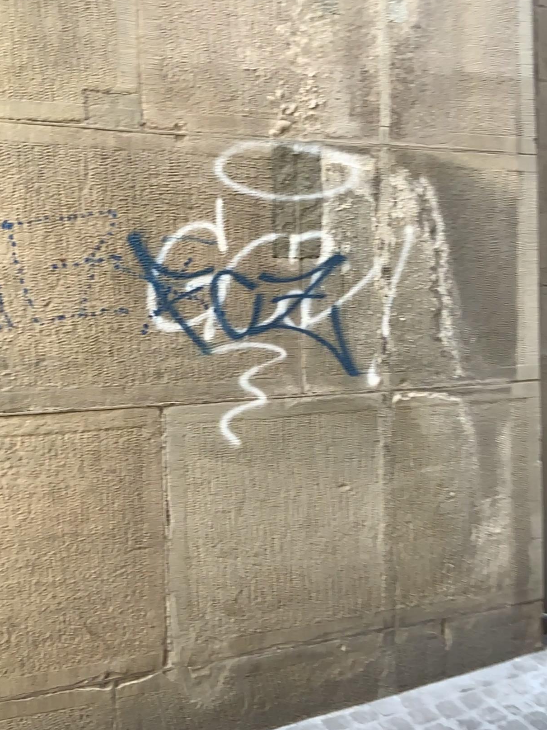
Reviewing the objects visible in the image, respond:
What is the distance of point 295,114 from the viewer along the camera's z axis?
250 cm

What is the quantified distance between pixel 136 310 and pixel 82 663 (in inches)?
45.7

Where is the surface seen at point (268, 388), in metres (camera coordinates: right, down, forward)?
(-0.02, 0.08, 2.52)

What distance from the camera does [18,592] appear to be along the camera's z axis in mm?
2275

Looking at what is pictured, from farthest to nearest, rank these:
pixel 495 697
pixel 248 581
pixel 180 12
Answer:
pixel 495 697
pixel 248 581
pixel 180 12

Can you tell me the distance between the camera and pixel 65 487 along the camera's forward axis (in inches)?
90.8

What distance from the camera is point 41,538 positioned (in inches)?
90.1

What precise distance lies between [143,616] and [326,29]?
6.92ft

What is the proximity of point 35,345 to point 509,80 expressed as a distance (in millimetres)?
2030

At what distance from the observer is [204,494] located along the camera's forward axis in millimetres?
2473

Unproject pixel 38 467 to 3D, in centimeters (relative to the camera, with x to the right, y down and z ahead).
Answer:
(-74, 32, 227)

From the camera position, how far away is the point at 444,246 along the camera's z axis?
2.74 meters

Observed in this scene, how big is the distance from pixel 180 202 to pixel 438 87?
109 centimetres

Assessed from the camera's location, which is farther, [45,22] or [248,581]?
[248,581]

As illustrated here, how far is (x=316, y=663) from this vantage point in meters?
2.66

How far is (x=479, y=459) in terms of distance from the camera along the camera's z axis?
113 inches

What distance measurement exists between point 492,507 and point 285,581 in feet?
2.95

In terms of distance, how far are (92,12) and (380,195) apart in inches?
45.1

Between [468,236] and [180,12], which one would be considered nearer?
[180,12]

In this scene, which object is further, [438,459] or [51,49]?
[438,459]

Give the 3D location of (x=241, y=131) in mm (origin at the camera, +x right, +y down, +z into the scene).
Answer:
(-108, -792, 2438)

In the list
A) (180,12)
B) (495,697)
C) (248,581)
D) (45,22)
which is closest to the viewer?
(45,22)

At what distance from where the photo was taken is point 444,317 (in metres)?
2.76
